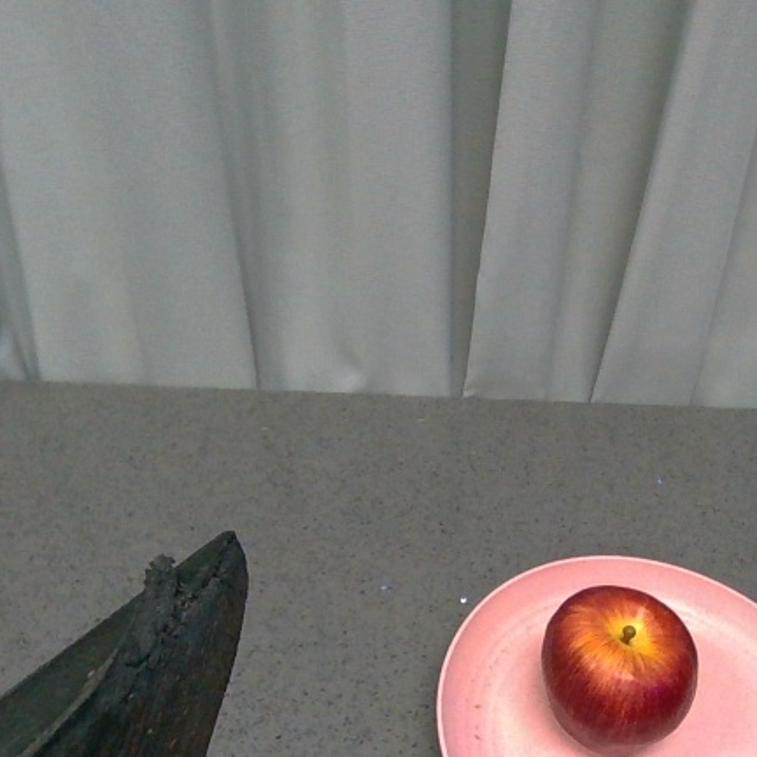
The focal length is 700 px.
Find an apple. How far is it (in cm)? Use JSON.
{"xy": [617, 649], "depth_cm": 34.5}
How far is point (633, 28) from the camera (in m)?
0.523
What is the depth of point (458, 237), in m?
0.613
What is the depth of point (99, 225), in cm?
58.8
